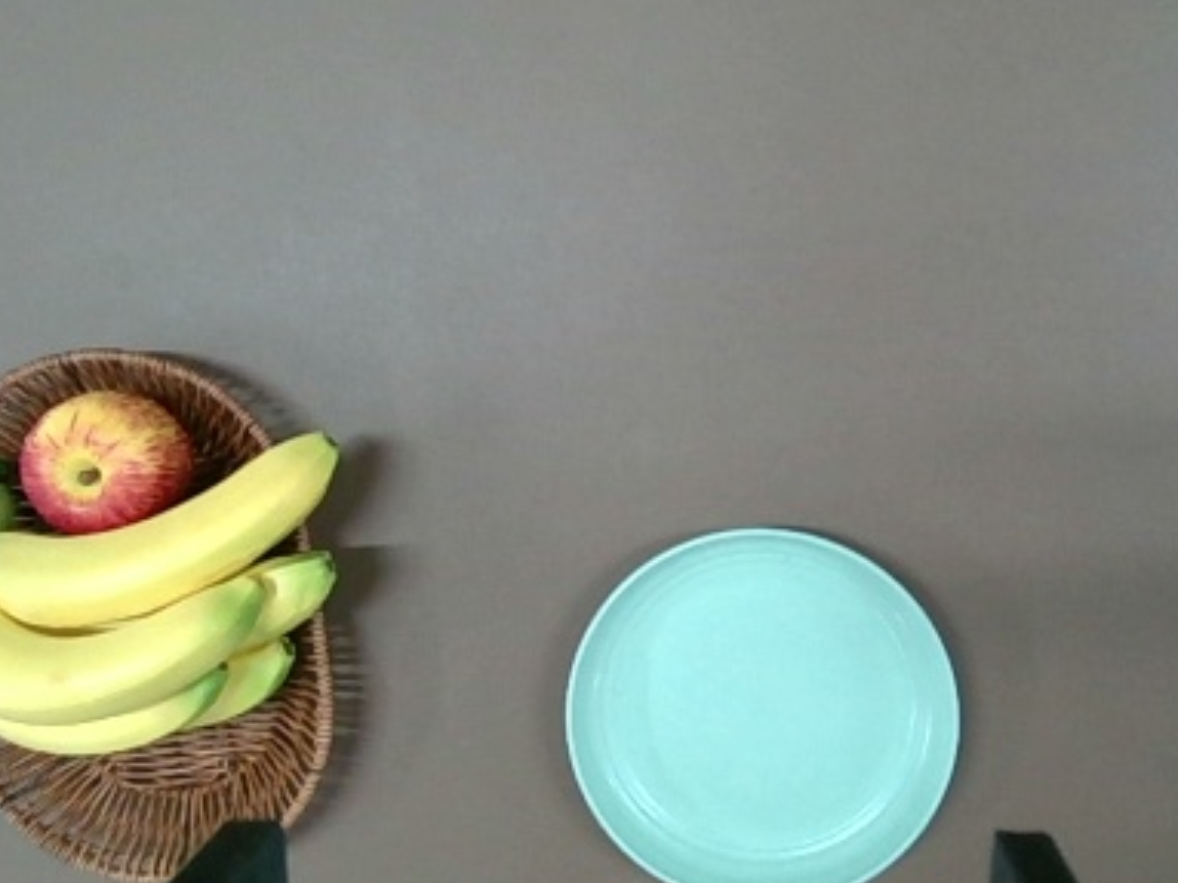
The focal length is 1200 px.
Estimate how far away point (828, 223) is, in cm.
59.8
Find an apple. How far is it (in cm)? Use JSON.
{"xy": [103, 463], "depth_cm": 56.0}
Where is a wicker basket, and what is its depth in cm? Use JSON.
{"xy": [124, 816], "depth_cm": 63.7}
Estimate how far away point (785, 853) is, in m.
0.626
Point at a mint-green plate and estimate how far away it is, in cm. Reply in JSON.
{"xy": [764, 703], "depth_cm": 62.0}
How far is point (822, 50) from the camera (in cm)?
58.9
